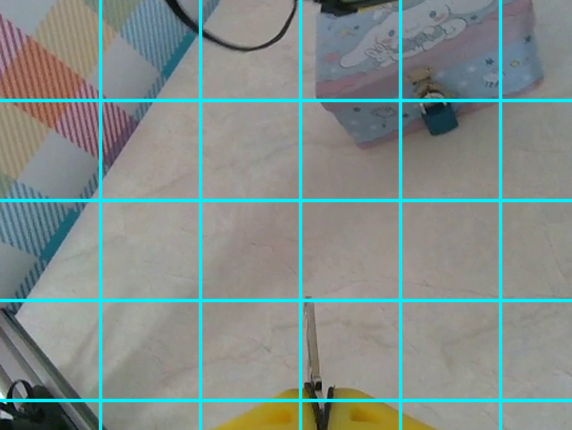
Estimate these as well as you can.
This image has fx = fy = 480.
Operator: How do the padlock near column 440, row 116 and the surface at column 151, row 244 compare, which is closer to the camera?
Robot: The padlock near column 440, row 116.
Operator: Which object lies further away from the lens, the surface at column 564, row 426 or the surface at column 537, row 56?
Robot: The surface at column 537, row 56.
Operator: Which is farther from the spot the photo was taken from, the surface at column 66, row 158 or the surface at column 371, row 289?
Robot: The surface at column 66, row 158.
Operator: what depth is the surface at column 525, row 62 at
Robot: ~35.7 cm.
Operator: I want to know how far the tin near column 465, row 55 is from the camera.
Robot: ~35.2 cm.
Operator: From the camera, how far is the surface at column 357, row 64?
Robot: ~39.9 cm.
